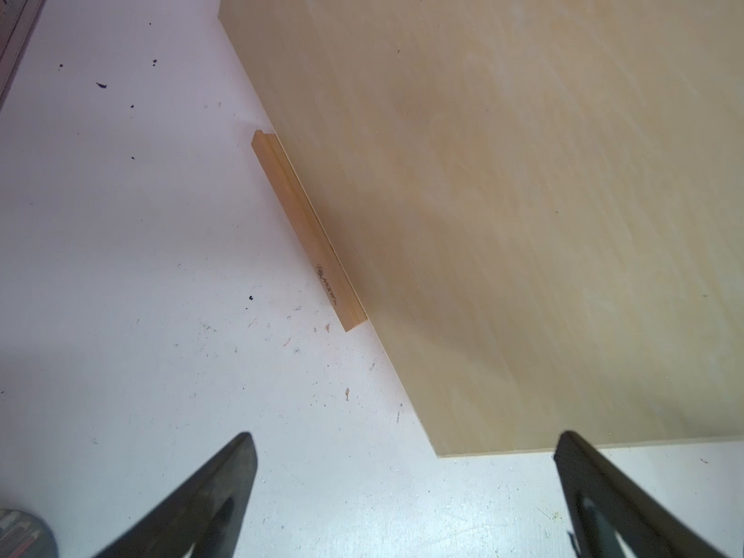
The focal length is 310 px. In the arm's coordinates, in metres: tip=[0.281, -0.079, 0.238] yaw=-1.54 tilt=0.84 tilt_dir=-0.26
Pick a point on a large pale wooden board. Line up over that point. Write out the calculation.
Large pale wooden board: pixel (573, 173)
Where the gripper would land: (332, 406)
Offset right in the image ~ 0.079 m
Offset up in the image ~ 0.106 m
Image right, in the arm's axes = (cos(yaw), sin(yaw)) = (cos(-1.54), sin(-1.54)) = (0.031, -1.000)
Image up, in the arm's axes = (-sin(yaw), cos(yaw)) = (1.000, 0.031)
Move = offset right * image right + offset up * image up = 0.079 * (0.031, -1.000) + 0.106 * (1.000, 0.031) = (0.108, -0.076) m
Goal = tip + move = (0.281, -0.079) + (0.108, -0.076) = (0.389, -0.155) m
Length of the move = sqrt(0.108**2 + (-0.076)**2) = 0.132 m
Lined up before the move (within 0.02 m)? 0.132 >= 0.02, so no
